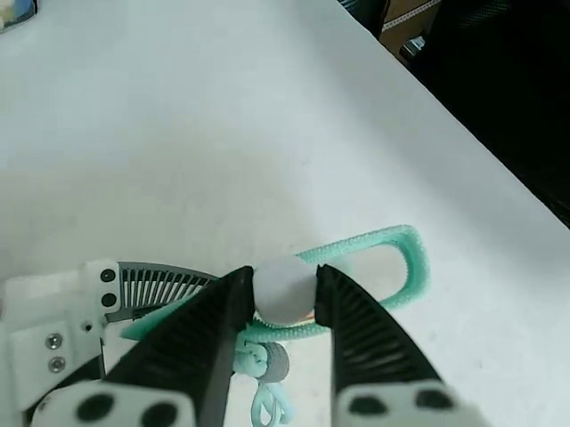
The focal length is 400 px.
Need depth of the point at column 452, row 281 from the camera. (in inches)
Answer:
About 15.7 in from the camera.
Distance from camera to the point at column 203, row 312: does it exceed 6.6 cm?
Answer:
yep
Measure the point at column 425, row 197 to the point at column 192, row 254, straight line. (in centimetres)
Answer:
Approximately 25.0 cm.
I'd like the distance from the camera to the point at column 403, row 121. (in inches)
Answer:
18.4 in or so.
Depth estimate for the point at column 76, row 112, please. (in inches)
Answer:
15.6 in.
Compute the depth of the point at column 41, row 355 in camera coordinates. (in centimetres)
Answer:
It's about 15.1 cm away.
